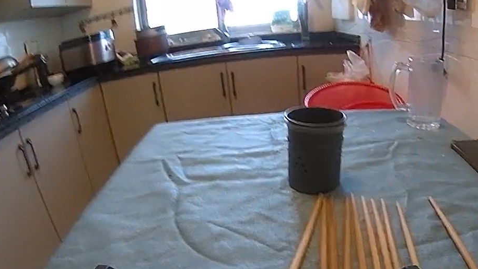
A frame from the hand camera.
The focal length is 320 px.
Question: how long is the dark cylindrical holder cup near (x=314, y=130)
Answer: Approximately 12.3 cm

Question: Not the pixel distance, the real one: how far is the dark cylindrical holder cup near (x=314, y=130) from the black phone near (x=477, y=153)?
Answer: Approximately 33.9 cm

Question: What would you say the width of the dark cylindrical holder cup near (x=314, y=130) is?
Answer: Approximately 6.9 cm

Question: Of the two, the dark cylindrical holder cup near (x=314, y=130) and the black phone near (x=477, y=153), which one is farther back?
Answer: The black phone

